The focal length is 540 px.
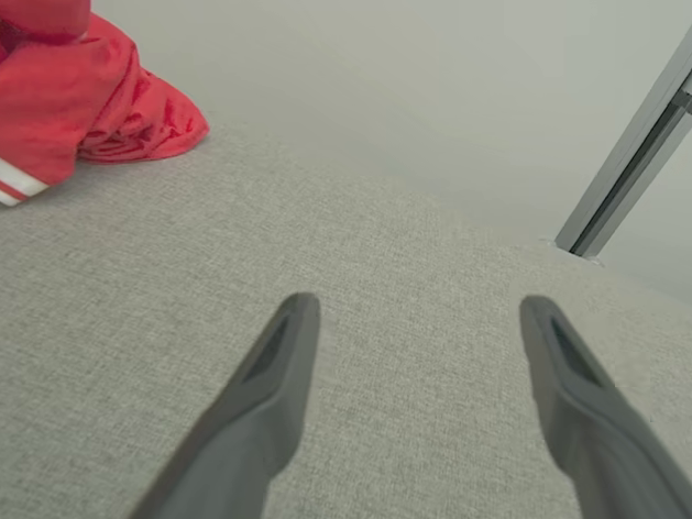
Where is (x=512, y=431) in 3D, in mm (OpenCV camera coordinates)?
(75, 78, 233)

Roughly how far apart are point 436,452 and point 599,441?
6.19 inches

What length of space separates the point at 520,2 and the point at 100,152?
1.603 feet

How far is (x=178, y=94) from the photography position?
375 mm

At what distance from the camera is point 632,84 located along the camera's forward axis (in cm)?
59.8

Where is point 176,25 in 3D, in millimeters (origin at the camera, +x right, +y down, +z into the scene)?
(-205, -287, 703)

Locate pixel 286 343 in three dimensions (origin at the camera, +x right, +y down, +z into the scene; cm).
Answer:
(-1.0, 1.4, 9.1)

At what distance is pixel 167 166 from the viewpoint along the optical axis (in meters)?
0.34

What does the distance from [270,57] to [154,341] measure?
1.795ft

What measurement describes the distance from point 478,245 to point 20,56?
0.27 m

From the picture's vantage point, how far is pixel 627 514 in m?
0.06

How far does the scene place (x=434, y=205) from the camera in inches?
16.45

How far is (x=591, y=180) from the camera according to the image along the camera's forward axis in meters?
0.67

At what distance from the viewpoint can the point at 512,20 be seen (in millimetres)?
601

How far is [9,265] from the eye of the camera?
0.24 m

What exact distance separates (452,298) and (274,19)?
500 mm

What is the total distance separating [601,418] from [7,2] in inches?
10.64

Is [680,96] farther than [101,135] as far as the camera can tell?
Yes

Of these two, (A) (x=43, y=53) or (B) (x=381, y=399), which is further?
(A) (x=43, y=53)

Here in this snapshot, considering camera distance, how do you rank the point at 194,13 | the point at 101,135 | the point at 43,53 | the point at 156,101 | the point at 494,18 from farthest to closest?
the point at 194,13 > the point at 494,18 > the point at 156,101 > the point at 101,135 > the point at 43,53

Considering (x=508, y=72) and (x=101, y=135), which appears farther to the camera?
(x=508, y=72)

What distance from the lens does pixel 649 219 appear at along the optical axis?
0.68 metres

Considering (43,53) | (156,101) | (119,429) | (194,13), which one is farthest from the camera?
(194,13)
